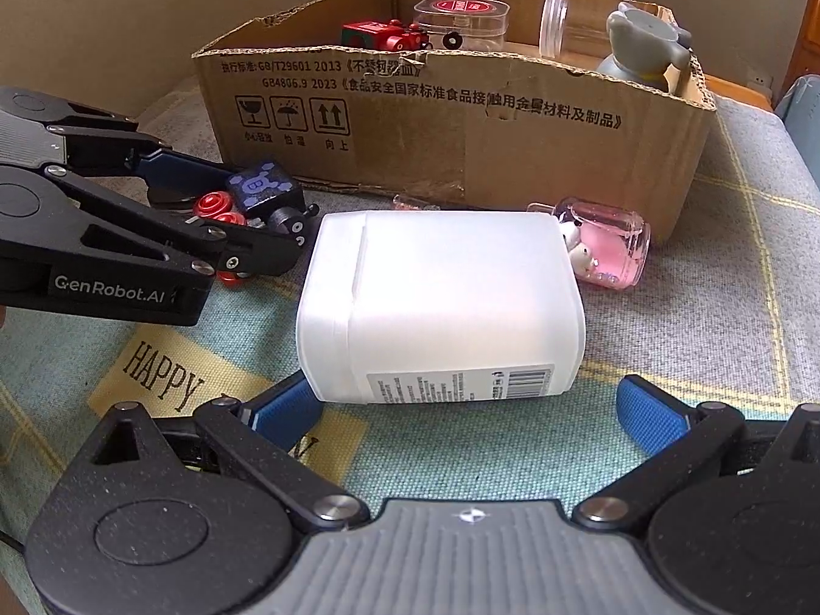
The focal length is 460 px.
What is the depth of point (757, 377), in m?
0.155
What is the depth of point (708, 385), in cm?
15.4
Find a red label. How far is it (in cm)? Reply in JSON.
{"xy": [458, 6], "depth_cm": 31.4}
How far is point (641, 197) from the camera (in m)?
0.180
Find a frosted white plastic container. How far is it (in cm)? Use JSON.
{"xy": [417, 305], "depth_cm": 12.6}
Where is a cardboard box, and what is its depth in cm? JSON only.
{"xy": [492, 130], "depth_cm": 17.9}
